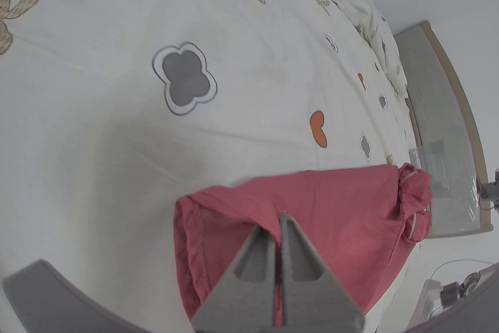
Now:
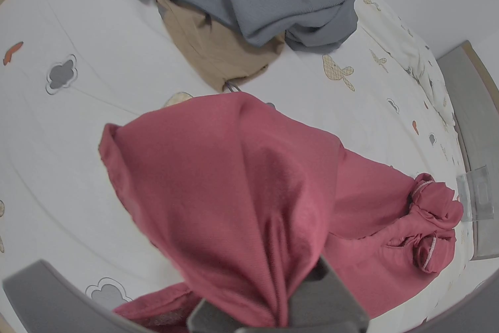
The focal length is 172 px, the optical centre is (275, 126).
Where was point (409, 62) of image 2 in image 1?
[360, 19]
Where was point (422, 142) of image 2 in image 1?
[371, 101]
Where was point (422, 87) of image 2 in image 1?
[373, 50]
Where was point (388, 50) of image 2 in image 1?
[335, 0]
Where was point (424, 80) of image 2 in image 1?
[377, 41]
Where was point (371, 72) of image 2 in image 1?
[302, 1]
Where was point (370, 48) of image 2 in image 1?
out of view
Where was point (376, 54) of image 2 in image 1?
out of view
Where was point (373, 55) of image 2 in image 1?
out of view
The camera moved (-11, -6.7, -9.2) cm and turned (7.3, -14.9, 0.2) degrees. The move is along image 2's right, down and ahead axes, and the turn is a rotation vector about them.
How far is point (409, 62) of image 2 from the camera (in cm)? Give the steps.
Same point in image 1: (360, 19)
Lens distortion: too large to triangulate
Depth ≈ 55.5 cm
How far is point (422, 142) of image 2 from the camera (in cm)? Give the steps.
Same point in image 1: (371, 101)
Lens distortion: too large to triangulate
Depth ≈ 39.4 cm
